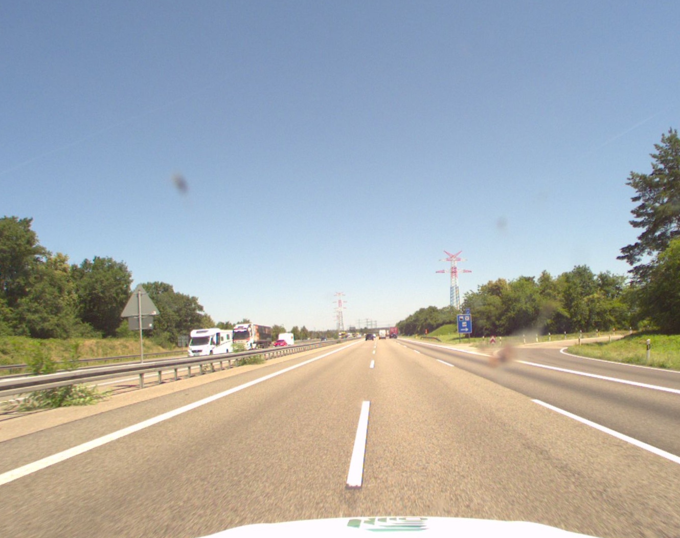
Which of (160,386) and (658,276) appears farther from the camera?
(658,276)

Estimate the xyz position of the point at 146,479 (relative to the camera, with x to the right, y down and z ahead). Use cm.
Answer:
(-205, 223, 526)

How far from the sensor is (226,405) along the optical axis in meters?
10.9

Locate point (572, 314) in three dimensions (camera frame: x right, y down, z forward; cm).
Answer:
(3766, 724, 7665)

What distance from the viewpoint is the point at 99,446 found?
704cm

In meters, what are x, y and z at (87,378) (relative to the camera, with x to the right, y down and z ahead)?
(-6.18, 2.71, 12.60)

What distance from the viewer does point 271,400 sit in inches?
448

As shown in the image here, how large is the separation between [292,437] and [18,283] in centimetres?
7940

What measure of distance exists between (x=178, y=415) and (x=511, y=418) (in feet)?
20.4

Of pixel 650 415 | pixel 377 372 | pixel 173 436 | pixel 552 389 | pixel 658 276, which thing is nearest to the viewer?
pixel 173 436

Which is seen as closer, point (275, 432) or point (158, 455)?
point (158, 455)

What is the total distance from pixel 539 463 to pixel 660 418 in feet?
13.3

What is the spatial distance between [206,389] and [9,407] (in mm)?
4561

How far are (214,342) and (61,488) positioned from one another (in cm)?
4323

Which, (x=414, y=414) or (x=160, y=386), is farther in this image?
(x=160, y=386)

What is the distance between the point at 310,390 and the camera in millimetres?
13251

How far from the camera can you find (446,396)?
11.4 metres

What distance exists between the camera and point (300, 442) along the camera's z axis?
6.83m

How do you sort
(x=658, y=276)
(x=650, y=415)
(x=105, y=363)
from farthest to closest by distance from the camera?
(x=658, y=276) → (x=105, y=363) → (x=650, y=415)

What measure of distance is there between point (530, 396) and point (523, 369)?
27.5 ft

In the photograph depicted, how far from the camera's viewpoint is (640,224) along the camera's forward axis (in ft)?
144

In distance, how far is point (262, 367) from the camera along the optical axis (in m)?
23.8

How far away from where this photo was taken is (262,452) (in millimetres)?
6294
